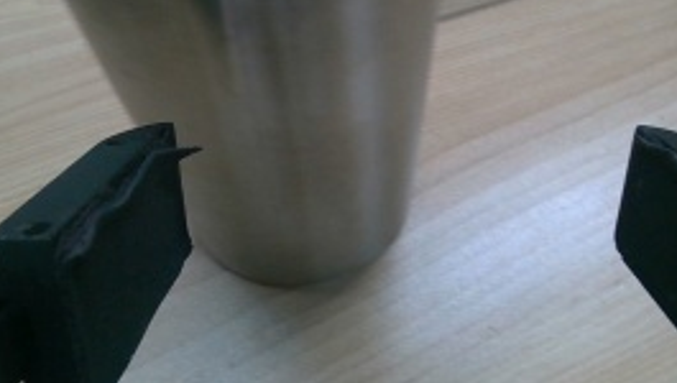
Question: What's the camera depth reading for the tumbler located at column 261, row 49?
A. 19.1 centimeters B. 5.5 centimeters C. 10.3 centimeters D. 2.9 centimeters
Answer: C

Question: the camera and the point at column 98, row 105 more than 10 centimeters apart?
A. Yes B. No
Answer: A

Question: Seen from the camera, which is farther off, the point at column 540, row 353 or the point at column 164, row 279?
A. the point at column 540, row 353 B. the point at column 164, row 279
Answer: A

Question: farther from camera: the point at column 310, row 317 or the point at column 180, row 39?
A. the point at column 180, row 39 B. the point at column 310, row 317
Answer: B

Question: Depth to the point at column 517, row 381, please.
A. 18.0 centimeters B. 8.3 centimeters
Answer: A

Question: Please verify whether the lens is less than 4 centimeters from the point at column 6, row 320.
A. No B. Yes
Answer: A

